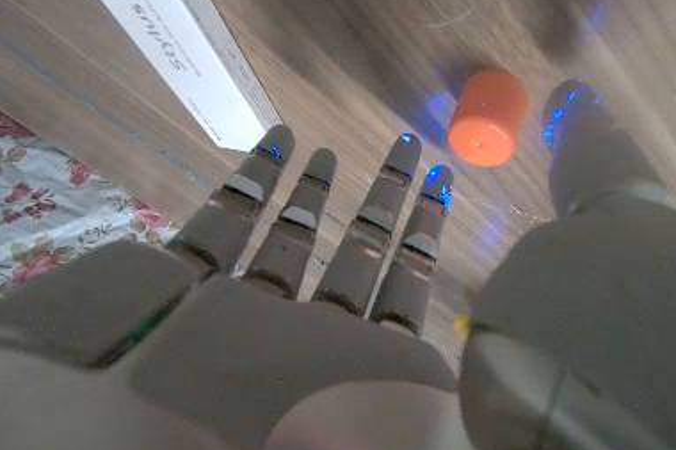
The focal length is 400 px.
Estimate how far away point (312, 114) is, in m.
0.23
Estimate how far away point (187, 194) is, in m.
0.46
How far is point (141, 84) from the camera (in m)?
0.29
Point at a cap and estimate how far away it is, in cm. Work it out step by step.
Position in the image: (490, 116)
Edges: (456, 106), (522, 129)
Size in the image = √((522 − 456)² + (129 − 106)²) = 70 px
True size ≈ 2.5 cm
Depth = focal length × true size / size in the image = 400 × 2.5 / 70 = 14.3 cm
